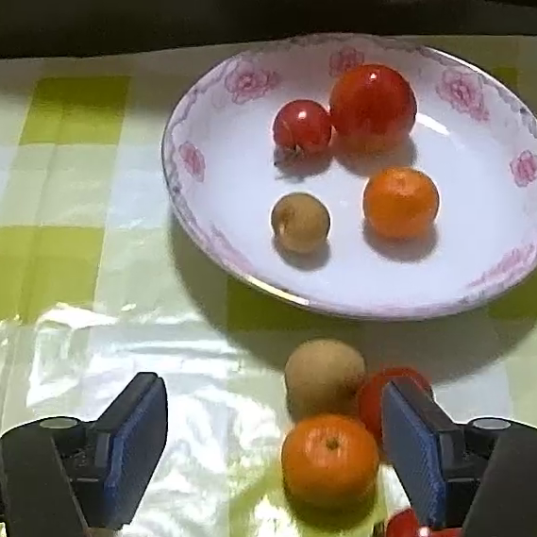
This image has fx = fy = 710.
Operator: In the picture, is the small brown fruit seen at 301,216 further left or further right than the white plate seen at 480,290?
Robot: left
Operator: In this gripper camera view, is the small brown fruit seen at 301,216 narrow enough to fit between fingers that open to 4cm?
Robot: Yes
